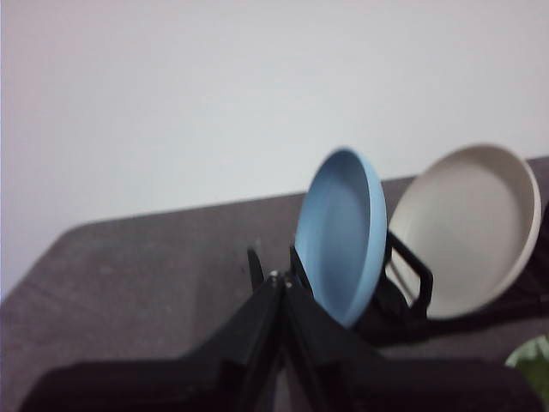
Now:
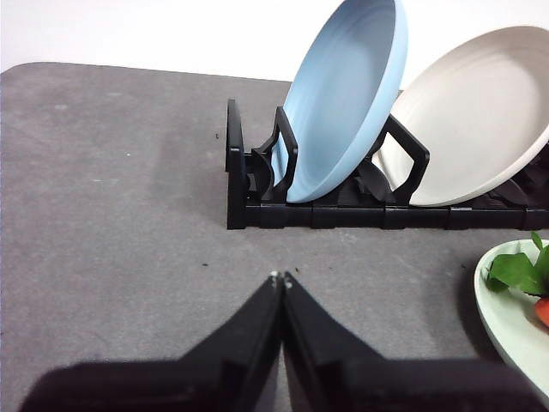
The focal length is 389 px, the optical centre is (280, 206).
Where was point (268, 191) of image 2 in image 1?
hidden
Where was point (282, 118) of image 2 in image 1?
[296, 258]
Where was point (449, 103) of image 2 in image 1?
[441, 210]
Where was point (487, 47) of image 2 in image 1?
[462, 158]
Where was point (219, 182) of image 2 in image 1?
hidden
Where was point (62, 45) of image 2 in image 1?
[99, 207]
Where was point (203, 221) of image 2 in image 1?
hidden
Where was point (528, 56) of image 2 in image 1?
[499, 165]
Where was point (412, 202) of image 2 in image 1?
[429, 317]
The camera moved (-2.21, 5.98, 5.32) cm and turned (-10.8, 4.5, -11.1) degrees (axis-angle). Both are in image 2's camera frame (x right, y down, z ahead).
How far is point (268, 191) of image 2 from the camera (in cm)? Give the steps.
Match in image 1: hidden, so can't triangulate
Depth ~ 36.1 cm
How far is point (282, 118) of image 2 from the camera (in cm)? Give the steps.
Match in image 1: (296, 258)
Lens distortion: small
With the camera's turn undone = (296, 258) rotated by (10.8, -4.5, 11.1) degrees = (262, 184)
Parallax in y = 184 - 118 = 66 px
Pixels from centre = 184 - 206 = -22 px
Depth = (focal length * move down - pixels from centre * move ahead) / parallax = (389 * 5.98 - (-22) * 5.32) / 66 = (2326.22 - (-117.04)) / 66 = 2443.26 / 66 = 37.0 cm
